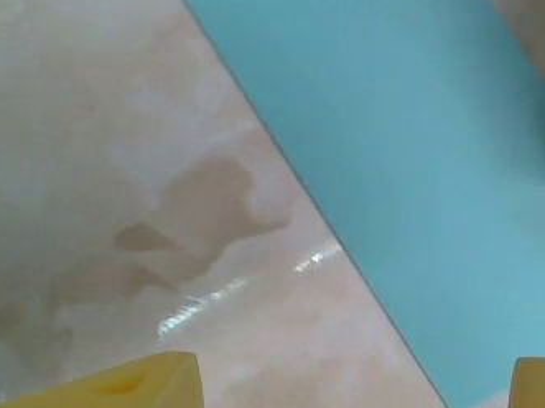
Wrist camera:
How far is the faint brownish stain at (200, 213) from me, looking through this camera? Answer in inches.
around 7.1 in
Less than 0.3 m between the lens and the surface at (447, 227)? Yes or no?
yes
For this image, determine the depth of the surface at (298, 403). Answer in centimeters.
around 17.8 cm
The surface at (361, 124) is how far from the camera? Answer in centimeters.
around 19.6 cm
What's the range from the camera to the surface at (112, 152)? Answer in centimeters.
around 17.7 cm
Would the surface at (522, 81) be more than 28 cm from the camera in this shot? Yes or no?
no
